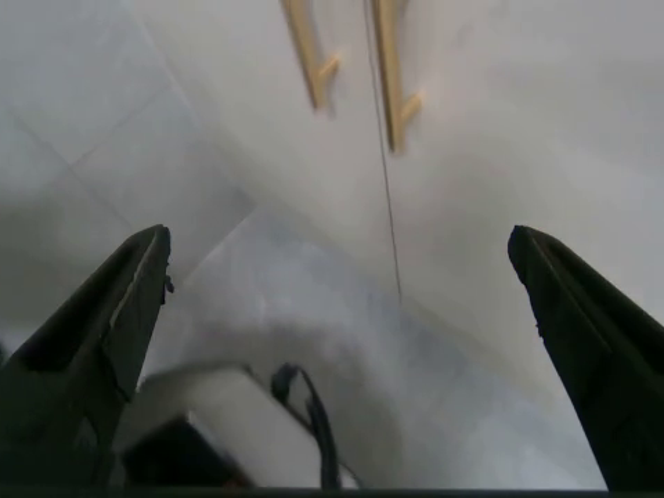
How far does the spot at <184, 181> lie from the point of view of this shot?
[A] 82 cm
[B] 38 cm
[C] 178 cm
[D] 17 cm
[A]
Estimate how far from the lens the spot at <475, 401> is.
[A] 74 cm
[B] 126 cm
[A]
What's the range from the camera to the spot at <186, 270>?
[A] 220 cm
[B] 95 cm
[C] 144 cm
[B]
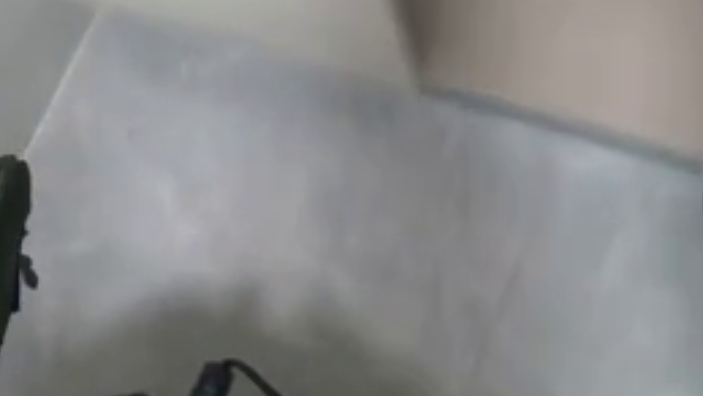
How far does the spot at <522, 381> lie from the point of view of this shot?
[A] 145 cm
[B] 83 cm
[B]
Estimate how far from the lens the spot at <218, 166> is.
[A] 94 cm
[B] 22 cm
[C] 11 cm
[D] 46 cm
[A]
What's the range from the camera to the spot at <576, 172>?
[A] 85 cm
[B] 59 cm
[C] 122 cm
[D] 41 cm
[A]
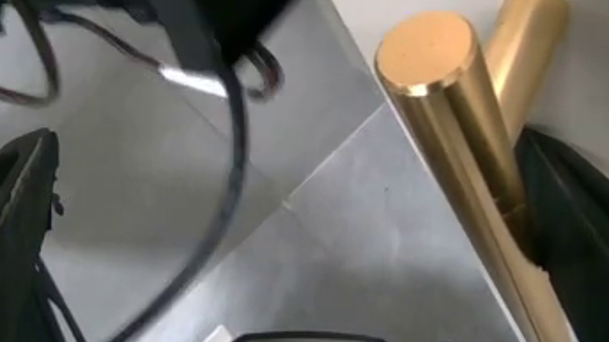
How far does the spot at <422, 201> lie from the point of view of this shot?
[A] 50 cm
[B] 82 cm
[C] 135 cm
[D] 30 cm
[B]
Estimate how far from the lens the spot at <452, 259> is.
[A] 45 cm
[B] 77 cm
[B]
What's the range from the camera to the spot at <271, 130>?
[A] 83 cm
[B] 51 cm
[A]
